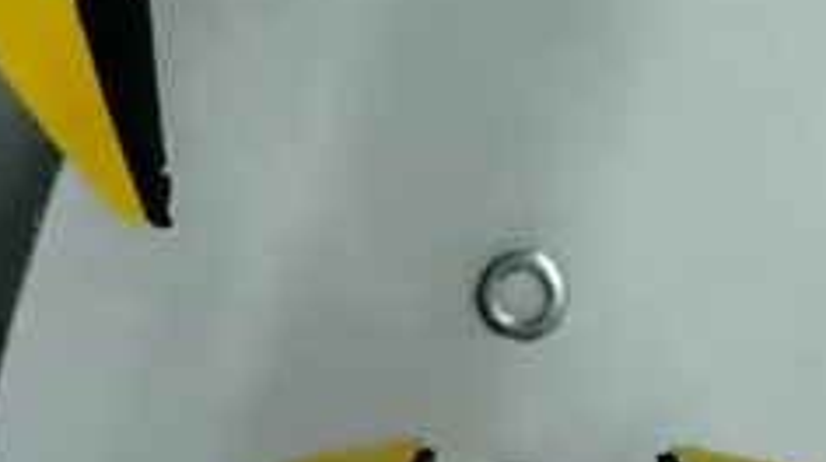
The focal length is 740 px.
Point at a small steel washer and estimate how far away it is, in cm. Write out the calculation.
Position in the image: (523, 264)
Edge pixels: (490, 262), (554, 326)
Span in pixels = √((554 - 490)² + (326 - 262)²) = 91 px
Actual span ≈ 1.9 cm
Distance = focal length · actual span / span in pixels = 740 · 1.9 / 91 = 15.5 cm
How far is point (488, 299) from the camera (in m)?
0.153
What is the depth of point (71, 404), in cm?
14.8
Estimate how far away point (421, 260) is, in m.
0.156
